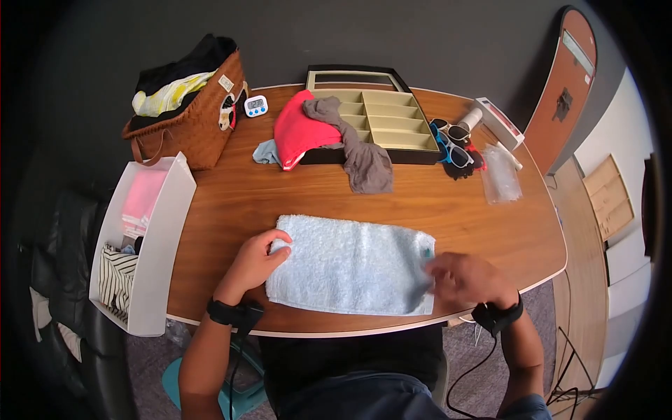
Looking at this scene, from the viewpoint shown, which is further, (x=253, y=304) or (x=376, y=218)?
(x=376, y=218)

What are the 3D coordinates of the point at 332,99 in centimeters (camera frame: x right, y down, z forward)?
(0.5, -27.7, 49.9)

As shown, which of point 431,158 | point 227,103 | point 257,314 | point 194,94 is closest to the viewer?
point 257,314

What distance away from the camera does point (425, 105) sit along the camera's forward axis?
565 millimetres

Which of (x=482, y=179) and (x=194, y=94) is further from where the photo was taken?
(x=482, y=179)

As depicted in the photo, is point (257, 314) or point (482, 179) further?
point (482, 179)

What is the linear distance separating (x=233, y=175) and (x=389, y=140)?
1.273ft

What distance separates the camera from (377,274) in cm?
36.5

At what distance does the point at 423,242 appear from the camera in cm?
37.5

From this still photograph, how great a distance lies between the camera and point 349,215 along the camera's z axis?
424mm

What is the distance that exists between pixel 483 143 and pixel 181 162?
829mm

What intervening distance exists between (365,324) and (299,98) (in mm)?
551

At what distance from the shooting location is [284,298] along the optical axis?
34.5 centimetres

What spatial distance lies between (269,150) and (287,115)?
0.327 ft

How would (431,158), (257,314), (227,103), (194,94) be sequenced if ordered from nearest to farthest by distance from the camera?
(257,314) < (194,94) < (227,103) < (431,158)

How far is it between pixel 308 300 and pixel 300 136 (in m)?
0.33

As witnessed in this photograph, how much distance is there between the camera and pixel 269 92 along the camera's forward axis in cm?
60.1

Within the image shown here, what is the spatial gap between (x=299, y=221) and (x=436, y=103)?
555 millimetres

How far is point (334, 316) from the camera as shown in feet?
1.12

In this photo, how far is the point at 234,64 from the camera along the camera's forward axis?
0.46m

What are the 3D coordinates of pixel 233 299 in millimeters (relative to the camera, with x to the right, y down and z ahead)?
(-150, 141, 289)

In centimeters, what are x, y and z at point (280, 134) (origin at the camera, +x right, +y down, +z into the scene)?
(-11.6, -17.2, 47.7)

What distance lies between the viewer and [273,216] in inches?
16.58
